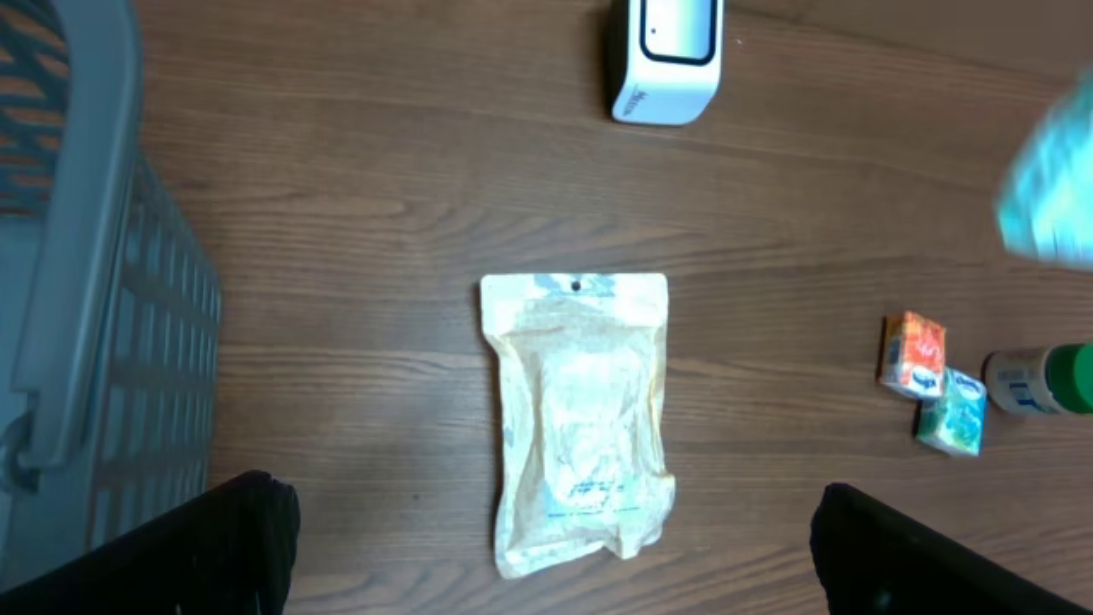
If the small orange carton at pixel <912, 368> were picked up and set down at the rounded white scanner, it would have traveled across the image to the left.
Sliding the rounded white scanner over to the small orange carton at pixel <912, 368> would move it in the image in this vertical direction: down.
